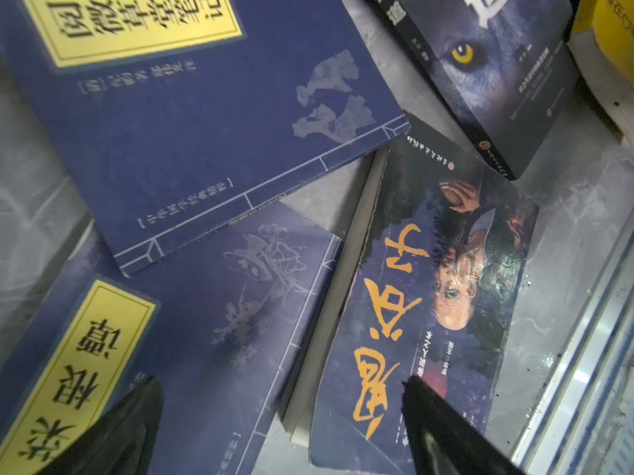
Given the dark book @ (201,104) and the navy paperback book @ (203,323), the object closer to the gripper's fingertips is the navy paperback book.
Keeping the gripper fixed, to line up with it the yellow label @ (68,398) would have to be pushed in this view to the right.
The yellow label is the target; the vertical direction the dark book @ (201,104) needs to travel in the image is down.
